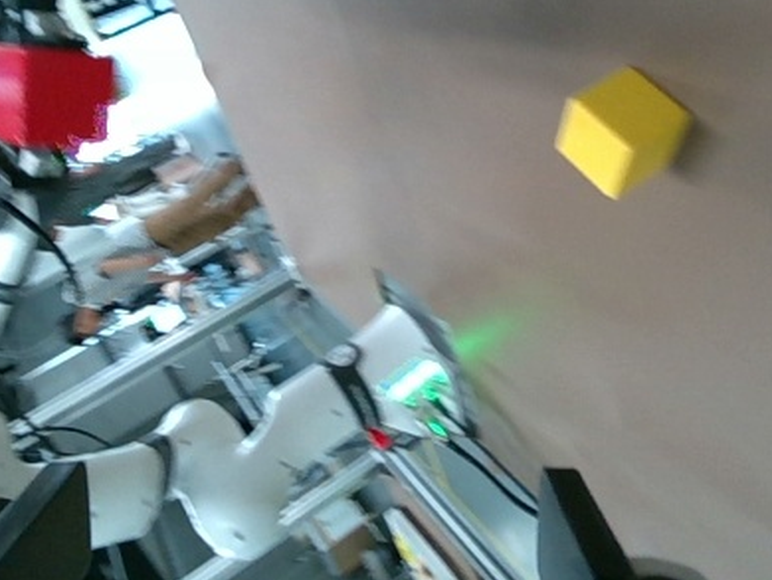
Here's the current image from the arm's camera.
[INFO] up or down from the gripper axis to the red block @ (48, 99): up
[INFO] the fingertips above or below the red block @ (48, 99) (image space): below
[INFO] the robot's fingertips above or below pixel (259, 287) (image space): below
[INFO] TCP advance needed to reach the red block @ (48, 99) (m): 0.257
